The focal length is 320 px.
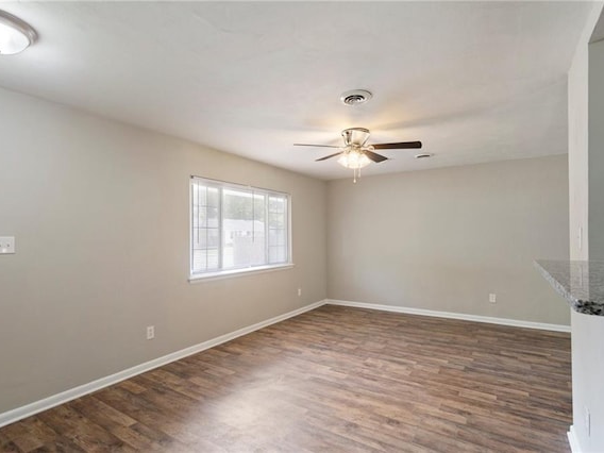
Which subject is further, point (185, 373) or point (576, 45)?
point (185, 373)

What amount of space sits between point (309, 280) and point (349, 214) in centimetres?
143

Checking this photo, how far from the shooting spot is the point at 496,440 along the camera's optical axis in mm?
2090

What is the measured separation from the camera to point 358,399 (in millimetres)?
2595

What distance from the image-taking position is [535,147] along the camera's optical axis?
4032 millimetres

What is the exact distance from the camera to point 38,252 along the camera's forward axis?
2404mm

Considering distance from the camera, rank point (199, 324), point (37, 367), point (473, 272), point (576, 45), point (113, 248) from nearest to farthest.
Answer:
1. point (576, 45)
2. point (37, 367)
3. point (113, 248)
4. point (199, 324)
5. point (473, 272)

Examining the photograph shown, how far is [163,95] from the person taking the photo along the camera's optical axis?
7.82 ft

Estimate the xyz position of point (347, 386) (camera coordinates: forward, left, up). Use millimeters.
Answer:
(2820, -392, -1400)

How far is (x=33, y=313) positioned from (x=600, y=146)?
147 inches

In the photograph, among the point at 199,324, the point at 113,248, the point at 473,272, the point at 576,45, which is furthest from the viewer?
the point at 473,272

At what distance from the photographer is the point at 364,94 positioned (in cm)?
239

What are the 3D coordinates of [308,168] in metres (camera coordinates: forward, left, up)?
(5.10, -0.10, 0.92)

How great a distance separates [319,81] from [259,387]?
8.26 feet

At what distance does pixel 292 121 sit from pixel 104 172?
5.76 ft

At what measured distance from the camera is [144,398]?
8.45ft

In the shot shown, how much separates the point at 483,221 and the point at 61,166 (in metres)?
5.23

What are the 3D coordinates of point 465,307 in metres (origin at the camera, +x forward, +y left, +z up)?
(5.01, -2.51, -1.25)

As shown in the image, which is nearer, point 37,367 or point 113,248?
point 37,367

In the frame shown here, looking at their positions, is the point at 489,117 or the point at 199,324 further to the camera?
the point at 199,324

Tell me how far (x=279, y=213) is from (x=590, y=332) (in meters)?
4.09

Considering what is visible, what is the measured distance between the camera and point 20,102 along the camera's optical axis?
2326 millimetres

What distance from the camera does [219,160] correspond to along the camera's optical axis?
13.0ft
